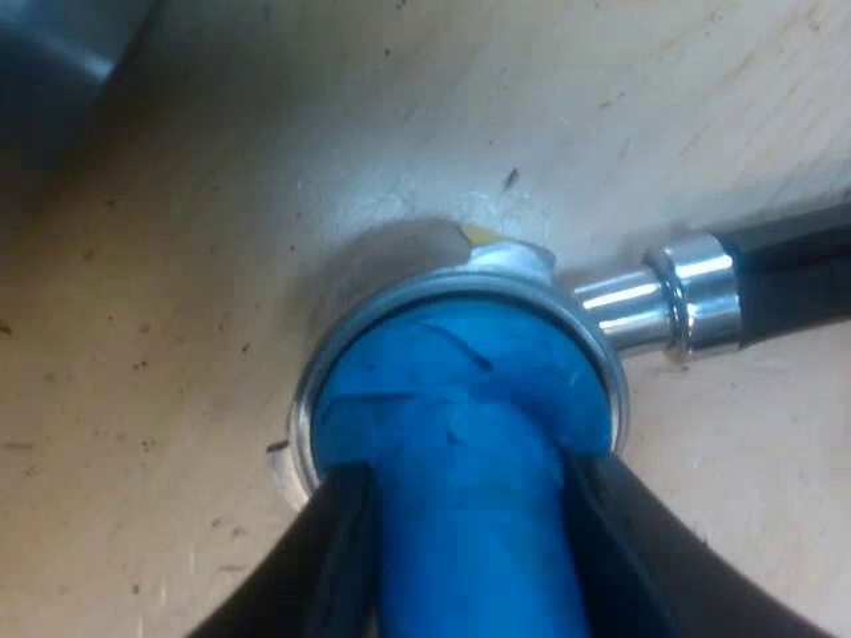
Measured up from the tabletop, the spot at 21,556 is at 0.0 cm.
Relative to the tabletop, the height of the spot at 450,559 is 8.6 cm.
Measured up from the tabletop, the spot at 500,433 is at 6.9 cm.
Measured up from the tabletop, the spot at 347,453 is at 5.8 cm.
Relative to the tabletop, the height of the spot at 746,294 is 2.2 cm.
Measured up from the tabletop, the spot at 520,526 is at 8.3 cm.
